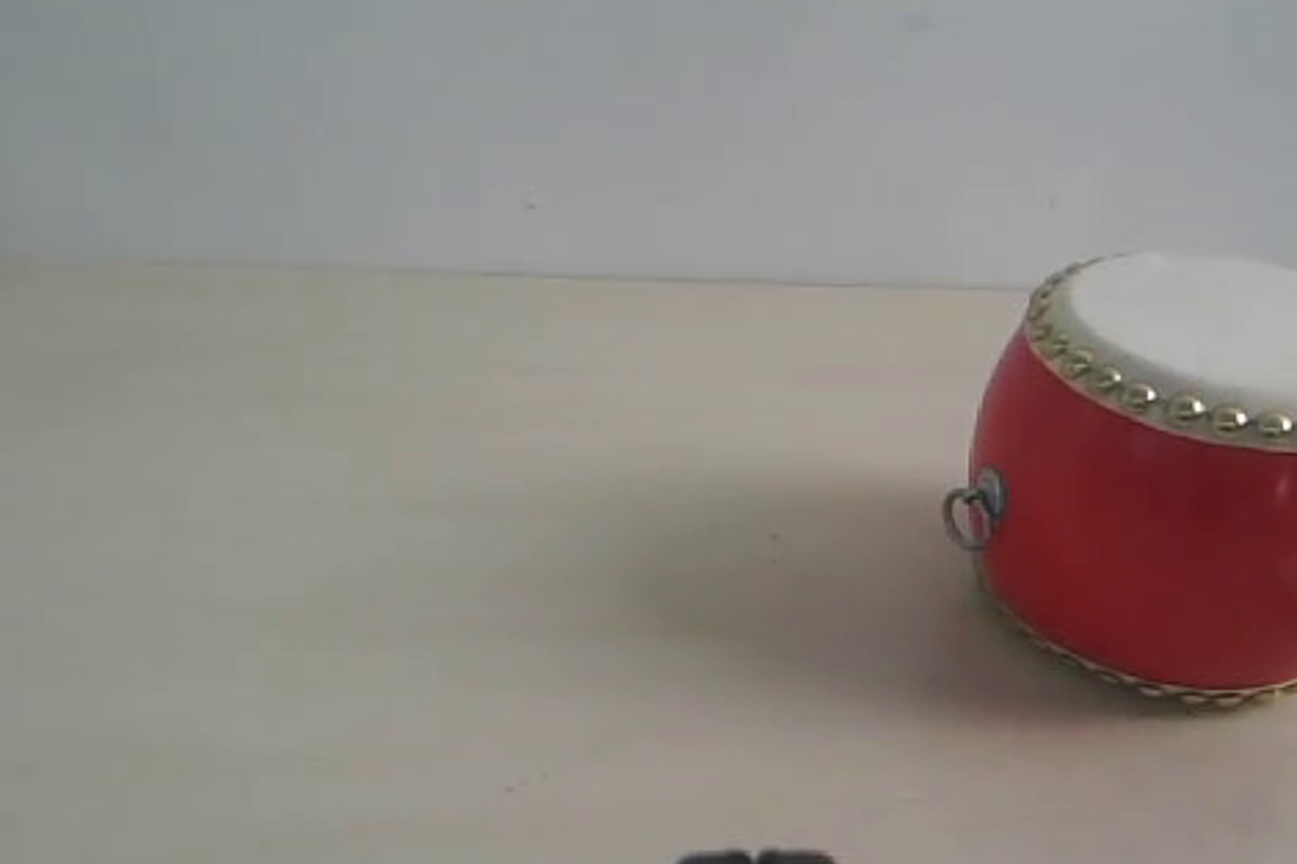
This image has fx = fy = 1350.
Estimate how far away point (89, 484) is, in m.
0.483
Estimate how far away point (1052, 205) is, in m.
0.661
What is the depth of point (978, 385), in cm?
59.5
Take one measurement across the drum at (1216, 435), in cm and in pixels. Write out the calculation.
Real span ≈ 14.2 cm
Endpoints: (1124, 682), (1280, 266)
Span in the image = √((1280 − 1124)² + (682 − 266)²) = 444 px
